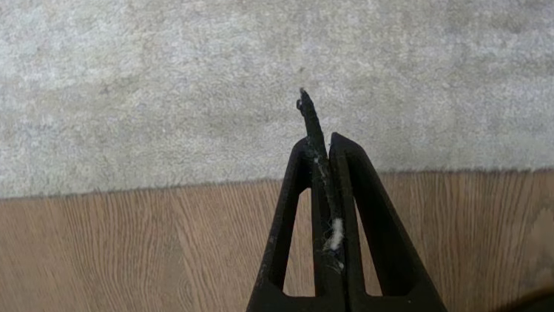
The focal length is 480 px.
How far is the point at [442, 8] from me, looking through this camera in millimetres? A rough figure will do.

419 millimetres

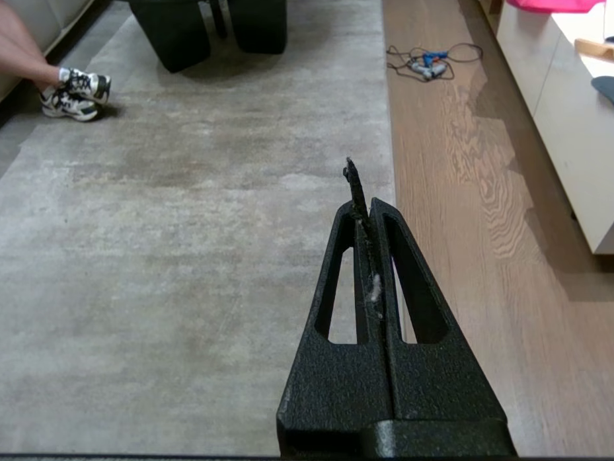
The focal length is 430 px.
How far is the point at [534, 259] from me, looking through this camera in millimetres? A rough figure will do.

1144 millimetres

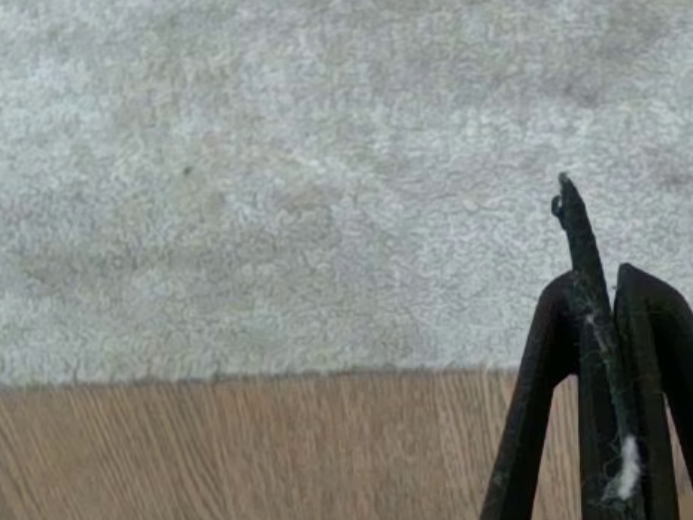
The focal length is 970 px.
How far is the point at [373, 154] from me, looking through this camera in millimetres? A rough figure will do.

460 millimetres

